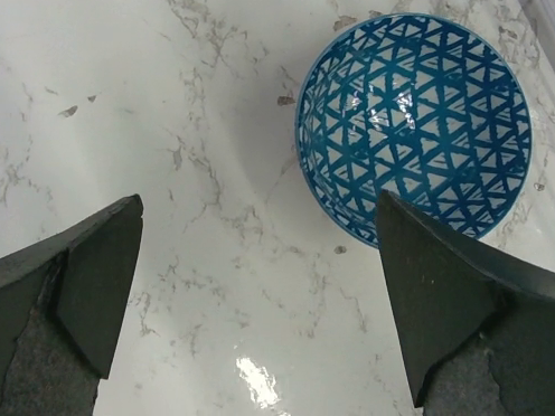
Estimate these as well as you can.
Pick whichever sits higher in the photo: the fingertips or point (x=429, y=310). The fingertips.
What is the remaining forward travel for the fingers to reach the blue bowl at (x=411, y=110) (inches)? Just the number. 4.0
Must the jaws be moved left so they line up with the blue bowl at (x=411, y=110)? No.
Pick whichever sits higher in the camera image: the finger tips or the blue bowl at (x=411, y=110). The blue bowl at (x=411, y=110).
